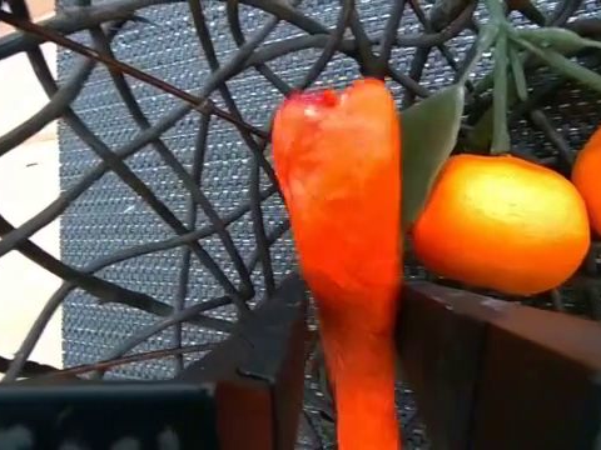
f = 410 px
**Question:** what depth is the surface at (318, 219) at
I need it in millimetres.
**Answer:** Roughly 85 mm.

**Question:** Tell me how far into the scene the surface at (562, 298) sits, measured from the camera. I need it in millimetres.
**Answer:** It's roughly 129 mm from the lens.

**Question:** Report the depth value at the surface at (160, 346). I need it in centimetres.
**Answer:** About 20.4 cm.

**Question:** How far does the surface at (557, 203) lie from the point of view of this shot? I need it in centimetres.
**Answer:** Looks like 9.9 cm.

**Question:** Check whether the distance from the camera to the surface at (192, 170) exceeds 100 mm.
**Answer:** Yes.

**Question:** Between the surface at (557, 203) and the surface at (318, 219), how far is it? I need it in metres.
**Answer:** Approximately 0.063 m.

